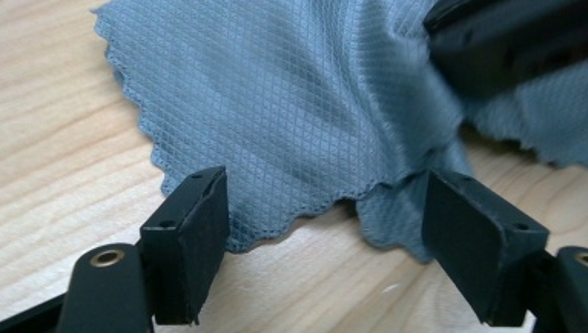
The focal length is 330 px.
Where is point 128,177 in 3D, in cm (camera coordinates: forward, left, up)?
(11.5, 5.7, -0.4)

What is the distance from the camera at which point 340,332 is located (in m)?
0.092

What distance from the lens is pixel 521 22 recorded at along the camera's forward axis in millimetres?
83

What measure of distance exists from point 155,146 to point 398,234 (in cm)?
8.2

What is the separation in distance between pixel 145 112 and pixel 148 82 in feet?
0.040

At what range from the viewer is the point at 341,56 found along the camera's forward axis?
0.348 ft

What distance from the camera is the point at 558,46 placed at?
83mm

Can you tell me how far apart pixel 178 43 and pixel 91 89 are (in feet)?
0.140

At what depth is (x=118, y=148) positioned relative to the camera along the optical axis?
0.121 meters

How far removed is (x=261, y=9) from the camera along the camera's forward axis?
4.33 inches

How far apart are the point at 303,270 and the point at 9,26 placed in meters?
0.172

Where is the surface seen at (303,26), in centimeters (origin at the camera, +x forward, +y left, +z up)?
(11.0, -0.3, 4.6)

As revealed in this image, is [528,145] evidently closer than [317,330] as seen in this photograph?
No

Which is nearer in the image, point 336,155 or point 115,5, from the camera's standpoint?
point 336,155

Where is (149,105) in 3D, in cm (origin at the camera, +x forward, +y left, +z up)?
(12.2, 5.3, 2.2)

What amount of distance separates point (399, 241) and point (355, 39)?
0.065 meters

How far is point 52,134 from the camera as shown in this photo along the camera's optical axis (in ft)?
0.404

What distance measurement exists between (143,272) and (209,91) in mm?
64

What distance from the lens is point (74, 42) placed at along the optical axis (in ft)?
0.491

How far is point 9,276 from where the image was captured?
9.7cm

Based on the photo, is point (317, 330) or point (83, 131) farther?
point (83, 131)
